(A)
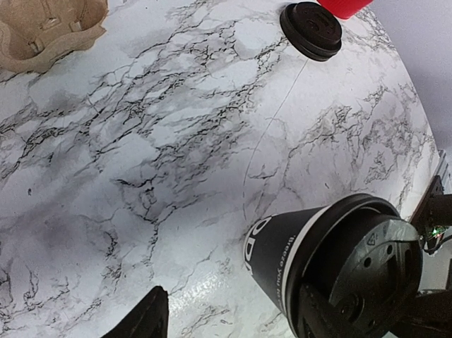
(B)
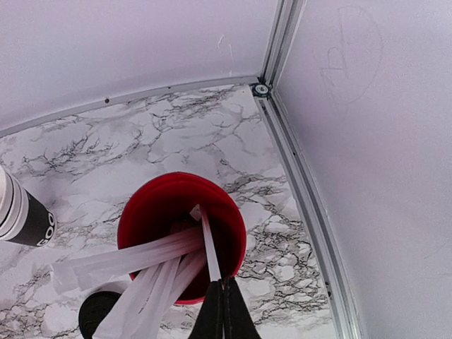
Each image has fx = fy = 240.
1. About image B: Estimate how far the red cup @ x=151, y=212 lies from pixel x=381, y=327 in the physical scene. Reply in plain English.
approx 14.7 inches
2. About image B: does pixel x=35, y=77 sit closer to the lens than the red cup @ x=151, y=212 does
nope
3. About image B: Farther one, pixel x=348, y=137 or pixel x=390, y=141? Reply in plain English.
Farther: pixel x=348, y=137
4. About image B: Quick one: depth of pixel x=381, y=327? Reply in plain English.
Its depth is about 10.2 inches.
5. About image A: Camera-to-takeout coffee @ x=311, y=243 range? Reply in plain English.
3.7 inches or so.
